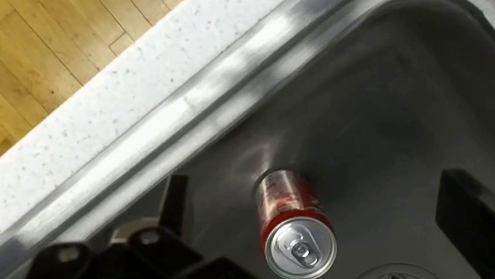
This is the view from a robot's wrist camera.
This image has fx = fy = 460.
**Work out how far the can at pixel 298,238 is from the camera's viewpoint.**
35 cm

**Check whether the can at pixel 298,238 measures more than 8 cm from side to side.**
no

